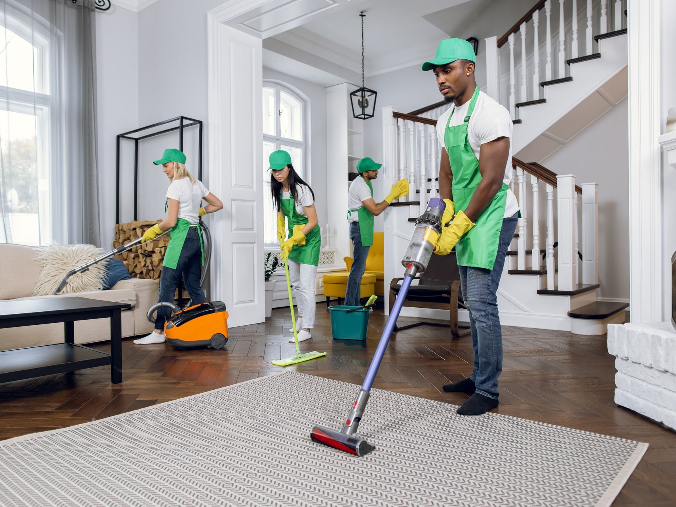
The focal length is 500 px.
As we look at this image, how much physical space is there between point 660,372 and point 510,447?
703 millimetres

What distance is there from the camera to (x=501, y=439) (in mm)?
1715

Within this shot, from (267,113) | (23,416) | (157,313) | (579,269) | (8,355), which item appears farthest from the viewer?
(267,113)

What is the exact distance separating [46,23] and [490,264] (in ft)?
15.1

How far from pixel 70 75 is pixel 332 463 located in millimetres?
4537

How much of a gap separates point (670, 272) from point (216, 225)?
3.19 metres

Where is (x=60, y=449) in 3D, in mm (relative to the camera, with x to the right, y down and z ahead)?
(-921, 652, 1643)

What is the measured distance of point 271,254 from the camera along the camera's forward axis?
6130 millimetres

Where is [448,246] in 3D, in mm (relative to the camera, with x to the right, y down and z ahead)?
(416, -28, 1887)

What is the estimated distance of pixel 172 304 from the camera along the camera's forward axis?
11.3 feet

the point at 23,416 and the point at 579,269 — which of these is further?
the point at 579,269

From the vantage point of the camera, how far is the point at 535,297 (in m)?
4.18

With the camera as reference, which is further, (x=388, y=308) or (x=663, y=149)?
(x=388, y=308)

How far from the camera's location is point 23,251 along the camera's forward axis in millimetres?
3711

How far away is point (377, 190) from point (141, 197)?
3575mm

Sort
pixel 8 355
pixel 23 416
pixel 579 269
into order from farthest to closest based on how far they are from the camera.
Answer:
pixel 579 269
pixel 8 355
pixel 23 416

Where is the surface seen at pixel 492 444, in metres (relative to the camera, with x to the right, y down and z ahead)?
(0.51, 0.64, 1.67)

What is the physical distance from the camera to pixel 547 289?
409cm

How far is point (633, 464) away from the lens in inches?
59.1

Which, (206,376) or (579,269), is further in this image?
(579,269)

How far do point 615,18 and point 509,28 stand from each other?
1250 mm

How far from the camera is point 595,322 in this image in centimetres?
379

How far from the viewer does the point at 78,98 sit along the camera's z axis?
181 inches
